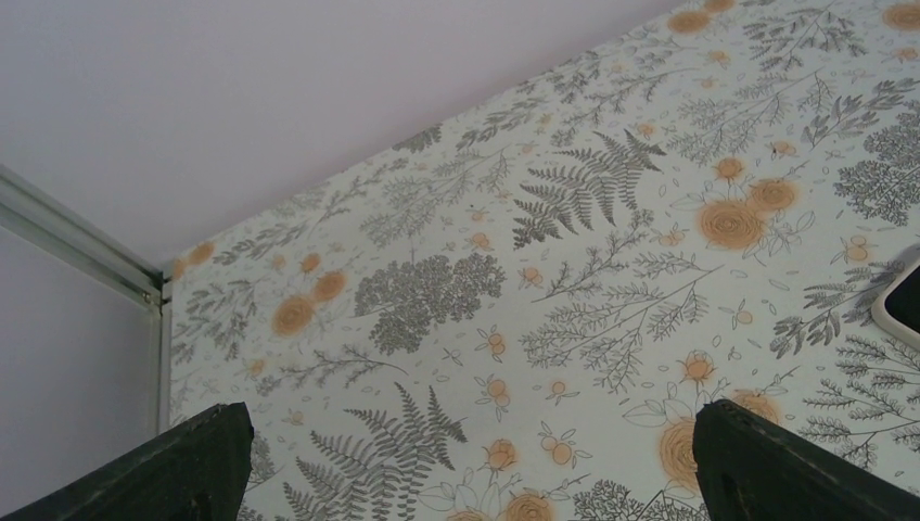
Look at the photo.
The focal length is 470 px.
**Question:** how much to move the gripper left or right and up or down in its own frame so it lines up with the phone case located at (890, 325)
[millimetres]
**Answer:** 249 right, 80 down

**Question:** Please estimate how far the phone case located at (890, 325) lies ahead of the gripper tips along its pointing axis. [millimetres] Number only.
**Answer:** 165

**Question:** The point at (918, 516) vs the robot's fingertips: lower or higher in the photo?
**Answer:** lower

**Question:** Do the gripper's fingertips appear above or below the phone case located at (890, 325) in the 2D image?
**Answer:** below

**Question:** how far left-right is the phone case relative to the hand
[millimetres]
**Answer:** 249 right

